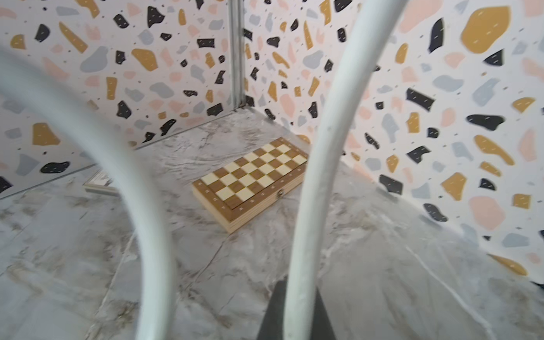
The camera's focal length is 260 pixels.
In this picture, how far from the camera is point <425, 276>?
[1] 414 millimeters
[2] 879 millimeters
1
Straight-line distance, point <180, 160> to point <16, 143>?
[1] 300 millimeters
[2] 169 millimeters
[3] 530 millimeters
1
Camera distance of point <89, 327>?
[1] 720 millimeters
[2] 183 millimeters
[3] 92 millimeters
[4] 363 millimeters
4
